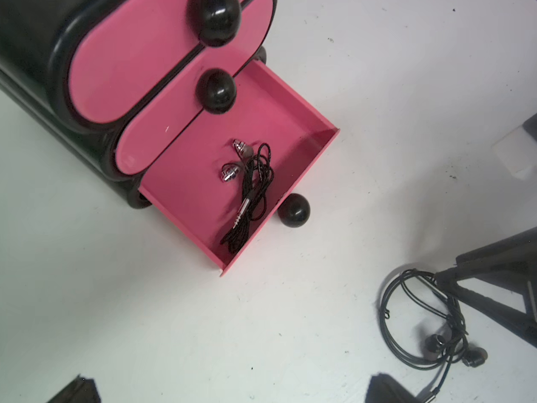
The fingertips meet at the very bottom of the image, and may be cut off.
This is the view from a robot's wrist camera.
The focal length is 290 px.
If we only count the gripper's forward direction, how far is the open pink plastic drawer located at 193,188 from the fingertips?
21.2 centimeters
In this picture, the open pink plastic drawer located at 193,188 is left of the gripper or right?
left
